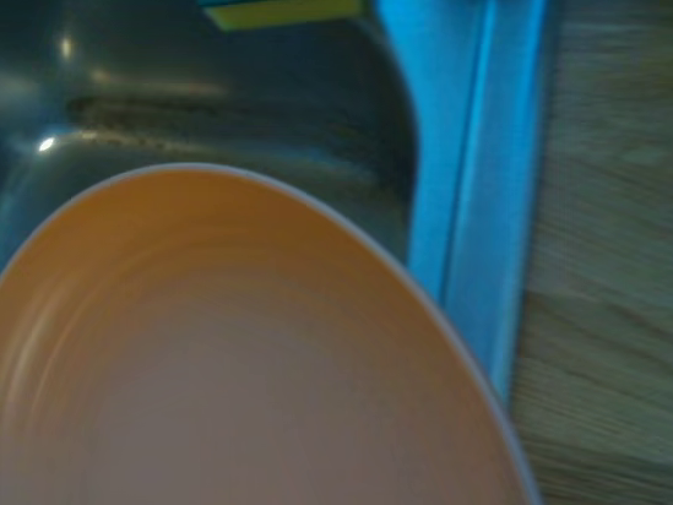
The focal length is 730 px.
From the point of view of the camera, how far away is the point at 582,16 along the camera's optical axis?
27.9 centimetres

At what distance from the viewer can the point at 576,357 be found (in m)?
0.261

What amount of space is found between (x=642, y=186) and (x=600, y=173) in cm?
1.5

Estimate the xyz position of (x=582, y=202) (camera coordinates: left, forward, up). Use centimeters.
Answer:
(-9.0, 26.8, 1.8)

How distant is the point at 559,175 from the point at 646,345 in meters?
0.068

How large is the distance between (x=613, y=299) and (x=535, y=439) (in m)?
0.057

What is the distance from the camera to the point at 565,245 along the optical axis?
0.876ft

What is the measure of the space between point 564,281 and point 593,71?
0.080 metres

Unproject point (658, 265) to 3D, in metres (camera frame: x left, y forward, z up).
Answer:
(-0.113, 0.257, -0.005)

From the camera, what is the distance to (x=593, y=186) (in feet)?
0.879

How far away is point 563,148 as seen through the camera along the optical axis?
0.898ft

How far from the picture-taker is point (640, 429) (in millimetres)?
252

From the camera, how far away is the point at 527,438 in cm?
26.2

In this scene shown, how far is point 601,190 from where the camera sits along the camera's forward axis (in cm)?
26.7

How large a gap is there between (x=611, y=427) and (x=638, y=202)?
0.263ft

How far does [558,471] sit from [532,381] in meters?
0.032

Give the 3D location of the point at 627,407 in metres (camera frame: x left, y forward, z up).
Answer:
(-0.101, 0.254, -0.054)

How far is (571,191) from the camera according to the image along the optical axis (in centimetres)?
27.0
